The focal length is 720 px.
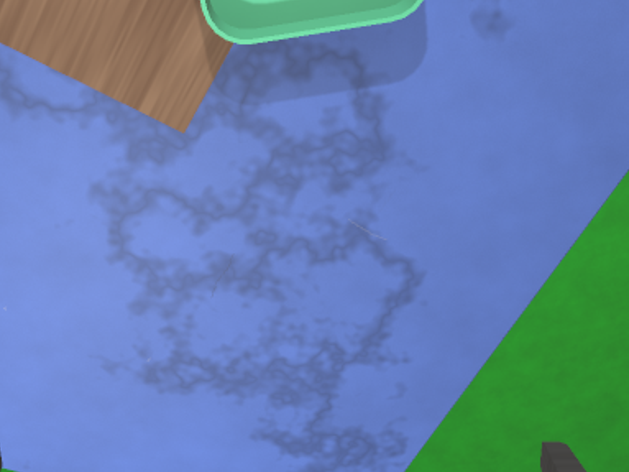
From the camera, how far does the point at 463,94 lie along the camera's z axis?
1.215 ft

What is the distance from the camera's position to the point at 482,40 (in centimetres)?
35.6

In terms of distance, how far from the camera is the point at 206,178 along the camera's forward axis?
0.387 meters

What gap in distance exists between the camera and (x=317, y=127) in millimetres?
375

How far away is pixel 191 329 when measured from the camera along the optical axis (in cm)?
44.0

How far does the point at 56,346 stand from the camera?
441 millimetres

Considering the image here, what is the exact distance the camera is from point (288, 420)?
48.5 centimetres

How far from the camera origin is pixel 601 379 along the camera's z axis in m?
1.710

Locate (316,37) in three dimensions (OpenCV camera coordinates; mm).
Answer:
(1, -99, 350)

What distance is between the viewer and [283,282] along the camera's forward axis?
1.398ft

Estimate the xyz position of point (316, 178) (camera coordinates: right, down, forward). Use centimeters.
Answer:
(0.1, -3.2, 39.1)
